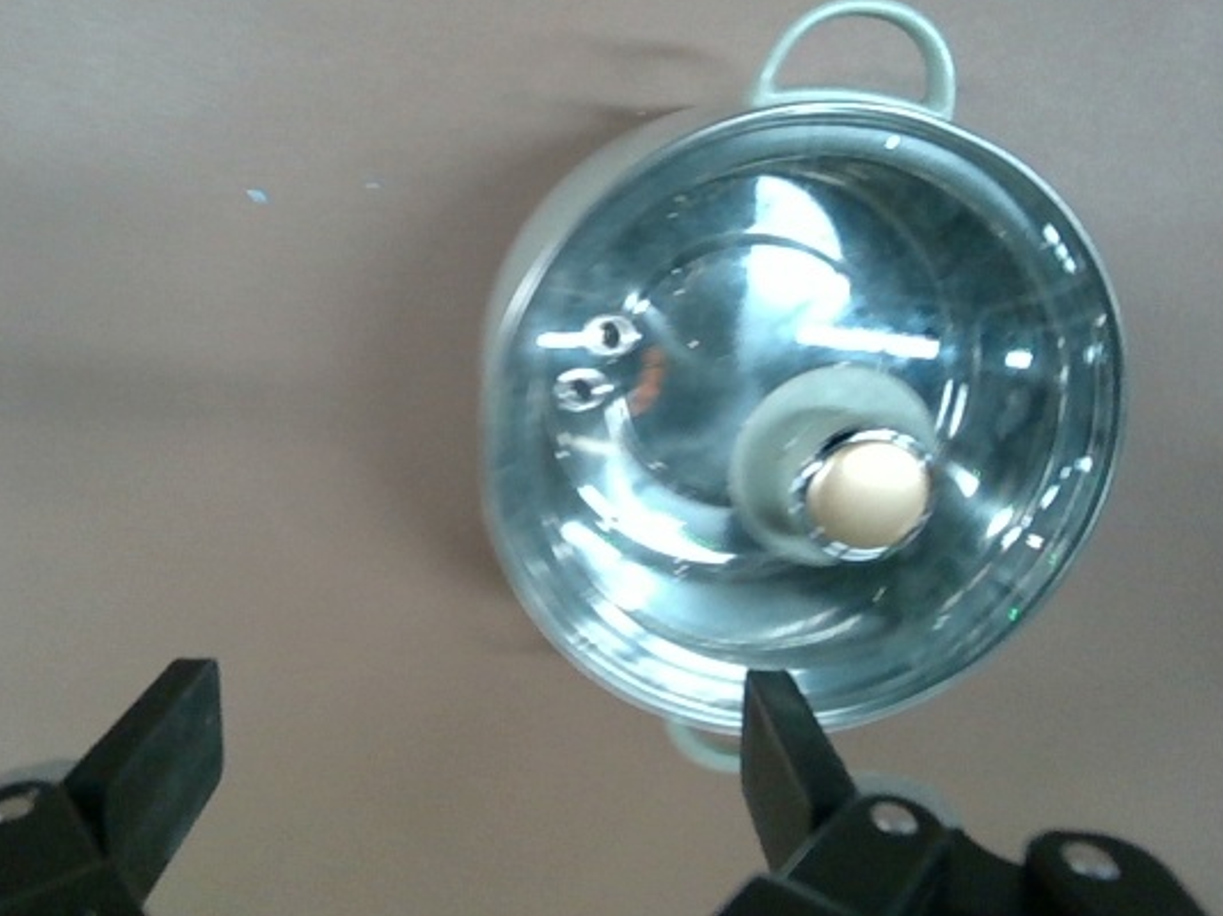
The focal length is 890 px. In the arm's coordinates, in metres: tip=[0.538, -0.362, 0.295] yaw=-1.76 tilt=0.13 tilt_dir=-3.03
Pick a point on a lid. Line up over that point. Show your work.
Lid: at (802, 351)
Going straight down, the gripper lands at: (492, 460)
Error right in the picture ≈ 0.141 m
Error up in the picture ≈ 0.019 m
Picture right, in the arm's axes = (cos(yaw), sin(yaw)) = (cos(-1.76), sin(-1.76)) = (-0.188, -0.982)
Picture up, in the arm's axes = (-sin(yaw), cos(yaw)) = (0.982, -0.188)
Move = error right × picture right + error up × picture up = 0.141 × (-0.188, -0.982) + 0.019 × (0.982, -0.188) = (-0.008, -0.142) m
Goal = tip + move = (0.538, -0.362) + (-0.008, -0.142) = (0.530, -0.504) m
Length of the move = √((-0.008)² + (-0.142)²) = 0.142 m
Already lined up (within 0.02 m)? 0.142 ≥ 0.02, so no
